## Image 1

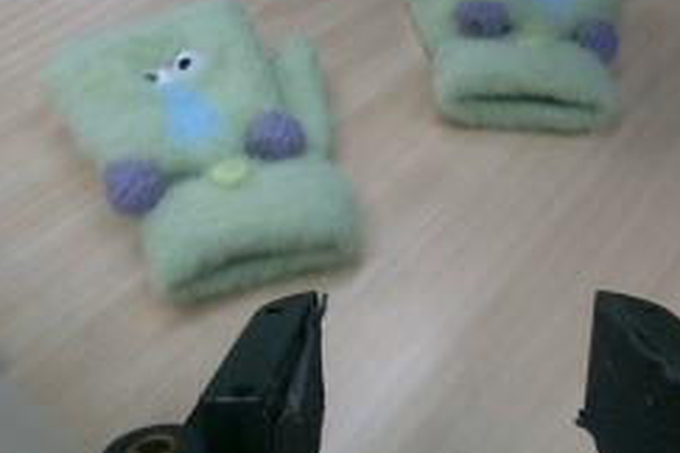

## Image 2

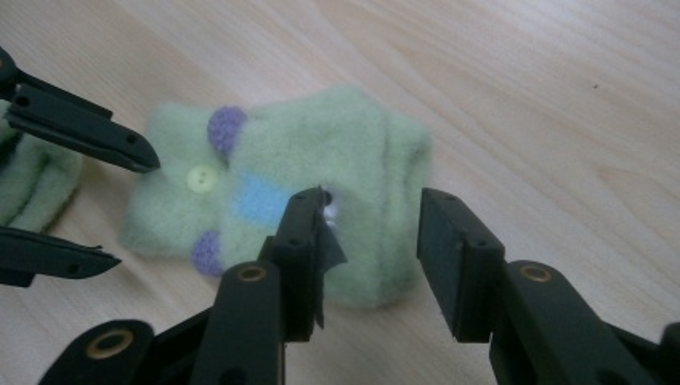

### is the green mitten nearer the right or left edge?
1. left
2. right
1

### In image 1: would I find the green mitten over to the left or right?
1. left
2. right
1

